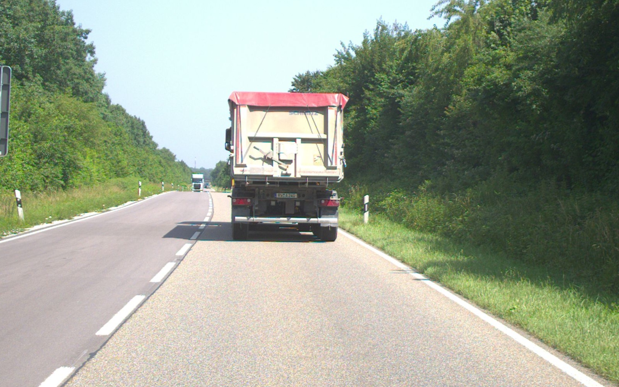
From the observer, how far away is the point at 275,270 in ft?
68.4

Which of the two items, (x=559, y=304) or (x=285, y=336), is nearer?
(x=285, y=336)

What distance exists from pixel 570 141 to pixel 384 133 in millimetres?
38777

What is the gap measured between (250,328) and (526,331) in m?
2.76

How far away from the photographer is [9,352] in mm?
11232

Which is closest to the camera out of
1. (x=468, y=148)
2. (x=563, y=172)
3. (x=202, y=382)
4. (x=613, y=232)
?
(x=202, y=382)

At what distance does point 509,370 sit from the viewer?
10662 millimetres

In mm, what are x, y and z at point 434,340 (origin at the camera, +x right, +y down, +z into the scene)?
(1169, 1362, 12472)

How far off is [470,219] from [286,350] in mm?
20744

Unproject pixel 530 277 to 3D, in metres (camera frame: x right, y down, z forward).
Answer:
(3.30, 1.23, 19.89)

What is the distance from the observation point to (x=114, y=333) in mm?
12696

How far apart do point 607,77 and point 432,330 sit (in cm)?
1645

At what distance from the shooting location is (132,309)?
14.8 metres

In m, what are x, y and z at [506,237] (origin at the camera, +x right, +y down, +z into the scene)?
(3.99, 0.88, 27.01)

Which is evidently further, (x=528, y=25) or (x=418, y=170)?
(x=418, y=170)

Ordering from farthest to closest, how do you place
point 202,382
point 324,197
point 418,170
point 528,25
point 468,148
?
point 418,170 > point 468,148 > point 528,25 > point 324,197 > point 202,382

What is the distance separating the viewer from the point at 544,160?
35293 millimetres

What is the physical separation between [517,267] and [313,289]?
4650 mm

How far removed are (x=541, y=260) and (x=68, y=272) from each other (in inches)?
322

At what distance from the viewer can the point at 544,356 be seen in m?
11.5

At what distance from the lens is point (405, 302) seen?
16258 mm

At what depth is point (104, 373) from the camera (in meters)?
10.2
